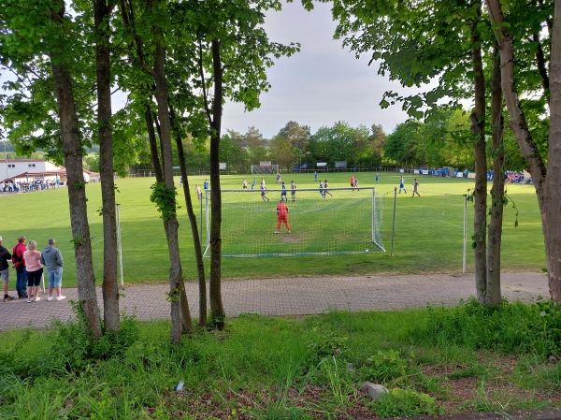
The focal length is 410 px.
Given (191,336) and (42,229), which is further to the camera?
(42,229)

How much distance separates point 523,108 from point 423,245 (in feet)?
33.9

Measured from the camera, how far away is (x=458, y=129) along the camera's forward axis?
6.52 metres

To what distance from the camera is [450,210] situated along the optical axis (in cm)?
2556

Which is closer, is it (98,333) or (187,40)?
(98,333)

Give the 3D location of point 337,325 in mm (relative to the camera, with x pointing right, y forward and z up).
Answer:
(929, 6723, -1904)

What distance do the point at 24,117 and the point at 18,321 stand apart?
503cm

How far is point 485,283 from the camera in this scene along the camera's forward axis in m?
6.29

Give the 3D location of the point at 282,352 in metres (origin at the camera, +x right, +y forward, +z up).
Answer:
(0.02, 4.27, -1.48)

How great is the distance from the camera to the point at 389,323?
6555 mm

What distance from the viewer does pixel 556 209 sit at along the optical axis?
3.59 m

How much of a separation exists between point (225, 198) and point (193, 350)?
2913 centimetres

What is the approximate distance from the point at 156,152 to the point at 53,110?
4.84 ft

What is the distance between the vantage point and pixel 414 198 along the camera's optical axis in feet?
111

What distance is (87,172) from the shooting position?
7319cm

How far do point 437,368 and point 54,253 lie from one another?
887cm

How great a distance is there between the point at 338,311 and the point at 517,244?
1073 centimetres

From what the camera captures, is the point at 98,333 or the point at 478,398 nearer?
the point at 478,398

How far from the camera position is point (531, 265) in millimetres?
12148

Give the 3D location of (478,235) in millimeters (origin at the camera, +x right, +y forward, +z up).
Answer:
(2812, 5820, -359)

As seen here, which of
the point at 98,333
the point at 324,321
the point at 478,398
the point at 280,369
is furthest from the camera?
the point at 324,321

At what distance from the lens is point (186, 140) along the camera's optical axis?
7.29 m

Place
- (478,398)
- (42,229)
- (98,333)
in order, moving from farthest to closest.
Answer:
(42,229), (98,333), (478,398)
